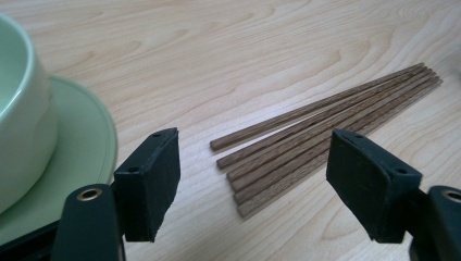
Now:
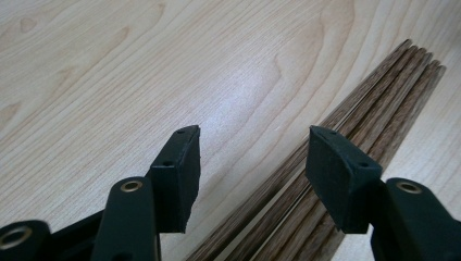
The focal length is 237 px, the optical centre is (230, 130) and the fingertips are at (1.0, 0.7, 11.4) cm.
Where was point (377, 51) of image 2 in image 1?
[401, 64]
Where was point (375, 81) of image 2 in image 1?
[395, 76]
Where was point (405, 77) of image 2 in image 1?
[416, 78]
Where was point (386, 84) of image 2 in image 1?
[403, 79]
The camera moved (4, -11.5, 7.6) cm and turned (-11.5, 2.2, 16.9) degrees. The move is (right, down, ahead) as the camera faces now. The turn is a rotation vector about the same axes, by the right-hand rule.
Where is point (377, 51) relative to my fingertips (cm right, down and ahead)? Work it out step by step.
In image 1: (401, 64)
Lens distortion: small
With the camera's turn undone = (401, 64) rotated by (11.5, -2.2, -16.9) degrees = (369, -39)
Shift in y = -39 - 51 = -90 px
Pixels from centre = -39 - 130 = -169 px
Depth = (focal length * move down - pixels from centre * move ahead) / shift = (237 * (-11.5) - (-169) * 7.6) / (-90) = (-2725.5 - (-1284.4)) / (-90) = -1441.1 / (-90) = 16.0 cm
Right of the camera = (x - centre x) * depth / focal length = (377 - 230) * 16.0 / 237 = 9.9 cm
Down from the camera = (y - centre y) * depth / focal length = (51 - 130) * 16.0 / 237 = -5.3 cm
From the fingertips = (right, down, depth) - fingertips = (9.9, -5.3, 16.0) - (1.0, 0.7, 11.4) = (8.9, -6.0, 4.6) cm
If I closed now, would that point be between the fingertips? no
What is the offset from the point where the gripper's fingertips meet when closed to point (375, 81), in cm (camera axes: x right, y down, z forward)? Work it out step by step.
In image 1: (395, 76)
Lens distortion: small
With the camera's turn undone = (395, 76) rotated by (11.5, -2.2, -16.9) degrees = (365, -23)
Shift in y = -23 - 81 = -104 px
Pixels from centre = -23 - 130 = -153 px
Depth = (focal length * move down - pixels from centre * move ahead) / shift = (237 * (-11.5) - (-153) * 7.6) / (-104) = (-2725.5 - (-1162.8)) / (-104) = -1562.7 / (-104) = 15.0 cm
Right of the camera = (x - centre x) * depth / focal length = (375 - 230) * 15.0 / 237 = 9.2 cm
Down from the camera = (y - centre y) * depth / focal length = (81 - 130) * 15.0 / 237 = -3.1 cm
From the fingertips = (right, down, depth) - fingertips = (9.2, -3.1, 15.0) - (1.0, 0.7, 11.4) = (8.2, -3.8, 3.6) cm
If I closed now, would that point be between the fingertips? no
